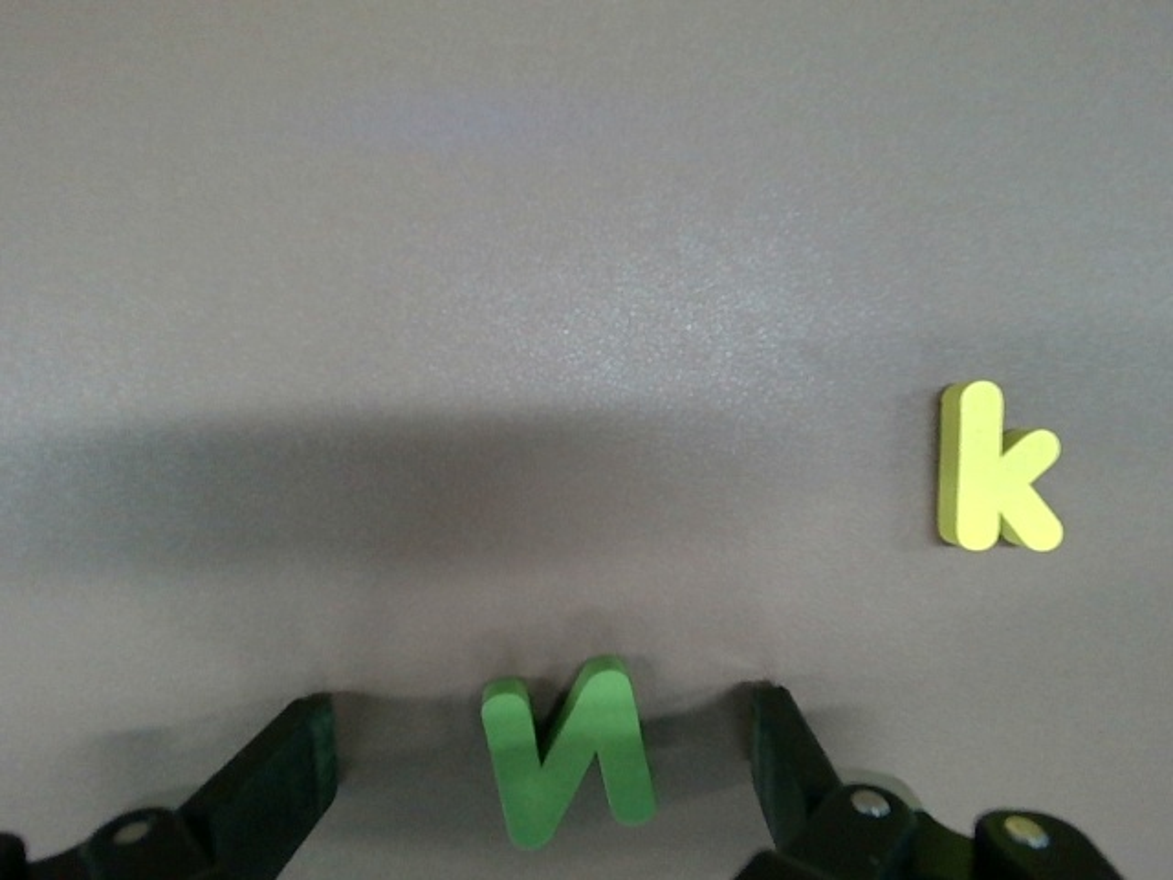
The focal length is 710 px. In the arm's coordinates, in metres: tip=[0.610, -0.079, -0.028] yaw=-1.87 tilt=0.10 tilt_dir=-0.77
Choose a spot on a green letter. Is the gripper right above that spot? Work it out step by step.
Green letter: pixel (600, 719)
Where the gripper would land: (543, 701)
Gap right in the picture ≈ 0.012 m
Gap up in the picture ≈ 0.007 m (as if seen from straight overhead; perspective puts the point's pixel below the landing spot)
Picture right, in the arm's axes = (cos(yaw), sin(yaw)) = (cos(-1.87), sin(-1.87)) = (-0.295, -0.956)
Picture up, in the arm's axes = (-sin(yaw), cos(yaw)) = (0.956, -0.295)
Move = gap right * picture right + gap up * picture up = 0.012 * (-0.295, -0.956) + 0.007 * (0.956, -0.295) = (0.003, -0.014) m
New position = tip + move = (0.610, -0.079) + (0.003, -0.014) = (0.613, -0.093) m
Distance to move = sqrt(0.003^2 + (-0.014)^2) = 0.014 m
Lined up (within 0.02 m)? 0.014 < 0.02, so yes
